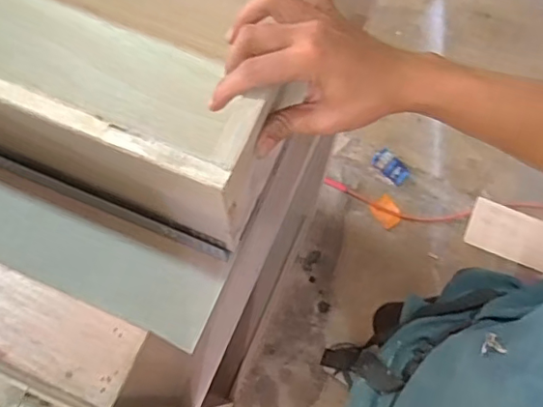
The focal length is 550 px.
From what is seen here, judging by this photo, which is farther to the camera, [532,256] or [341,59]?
[532,256]

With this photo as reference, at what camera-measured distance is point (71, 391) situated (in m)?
0.315

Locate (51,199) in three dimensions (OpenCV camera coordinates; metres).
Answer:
(-0.230, -0.004, 0.572)

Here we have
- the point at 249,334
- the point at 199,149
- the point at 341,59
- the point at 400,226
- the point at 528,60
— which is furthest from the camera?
the point at 528,60

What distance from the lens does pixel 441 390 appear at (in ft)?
1.300

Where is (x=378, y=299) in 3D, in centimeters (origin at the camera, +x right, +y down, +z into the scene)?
(30.9, 27.7, 158.4)

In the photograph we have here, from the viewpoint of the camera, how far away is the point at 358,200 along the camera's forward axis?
165.6 cm

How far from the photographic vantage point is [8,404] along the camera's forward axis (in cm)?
28.1

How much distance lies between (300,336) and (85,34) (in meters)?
1.116

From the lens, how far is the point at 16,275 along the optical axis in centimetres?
33.5

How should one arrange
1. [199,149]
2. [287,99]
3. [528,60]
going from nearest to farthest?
1. [287,99]
2. [199,149]
3. [528,60]

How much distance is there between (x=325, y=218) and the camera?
5.312ft

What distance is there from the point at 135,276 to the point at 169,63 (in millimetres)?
228

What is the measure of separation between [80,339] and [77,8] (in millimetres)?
431

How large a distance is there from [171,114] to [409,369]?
1.100 feet

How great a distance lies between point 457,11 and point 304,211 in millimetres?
970

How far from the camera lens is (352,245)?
162.2cm

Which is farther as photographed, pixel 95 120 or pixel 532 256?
pixel 532 256

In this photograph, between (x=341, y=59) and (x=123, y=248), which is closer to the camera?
(x=341, y=59)

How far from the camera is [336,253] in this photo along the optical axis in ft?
5.267

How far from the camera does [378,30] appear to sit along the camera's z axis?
6.264ft

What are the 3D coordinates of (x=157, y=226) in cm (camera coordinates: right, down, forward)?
(-11.9, 2.4, 56.8)

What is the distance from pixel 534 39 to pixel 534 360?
6.218 ft
